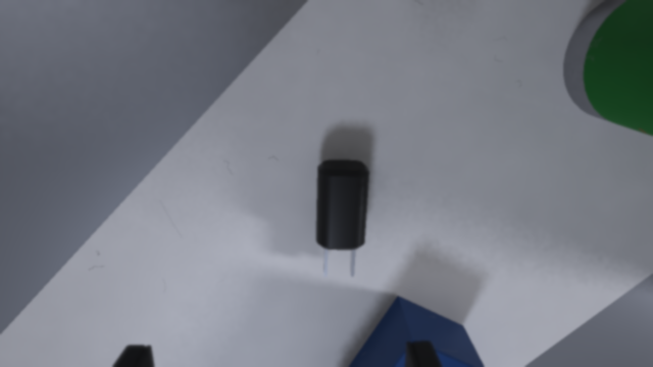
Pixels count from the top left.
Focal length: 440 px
Let me know the depth of the plug at 342,207.
18.9 cm
in the picture how much farther away the surface at 625,318 is than the surface at 418,167
3.5 cm
For the log: distance between the surface at 418,167 and the plug at 342,207?
4.3 cm
Calculate the distance from the surface at 609,0 to the surface at 136,237.
23.0 cm
What's the extra depth of the surface at 510,277 beyond the surface at 609,0?
4.7 cm
